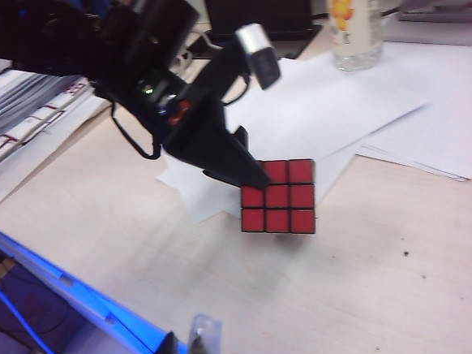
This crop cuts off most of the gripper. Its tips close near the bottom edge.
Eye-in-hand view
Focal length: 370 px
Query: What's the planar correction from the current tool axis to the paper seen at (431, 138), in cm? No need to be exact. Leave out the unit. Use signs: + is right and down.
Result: +22, +7
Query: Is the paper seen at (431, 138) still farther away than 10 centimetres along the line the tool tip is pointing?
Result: Yes
